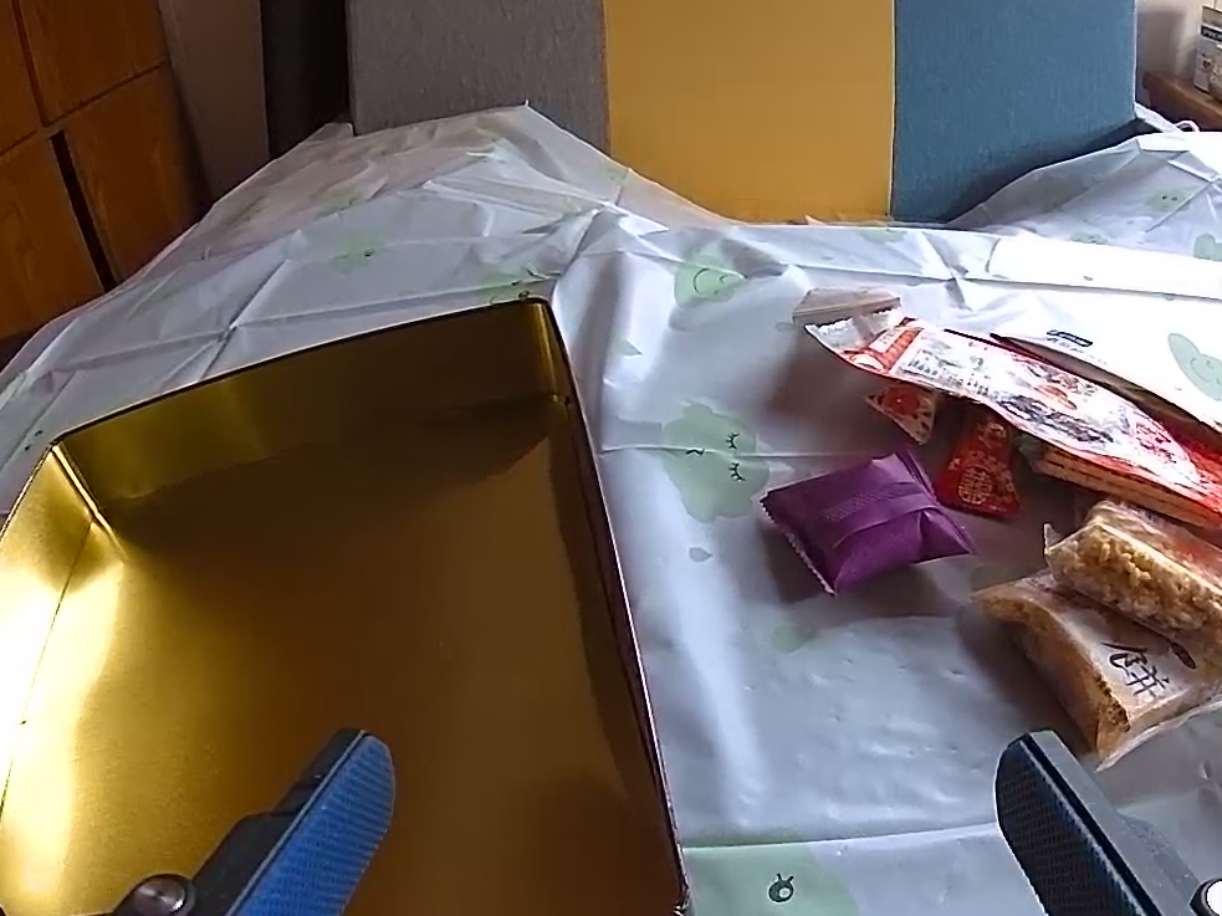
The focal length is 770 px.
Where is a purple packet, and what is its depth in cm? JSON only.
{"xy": [854, 523], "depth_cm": 25.6}
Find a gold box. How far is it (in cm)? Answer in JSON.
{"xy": [239, 568], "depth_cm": 27.7}
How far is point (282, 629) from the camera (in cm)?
25.5
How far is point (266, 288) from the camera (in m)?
0.478
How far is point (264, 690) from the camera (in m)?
0.236
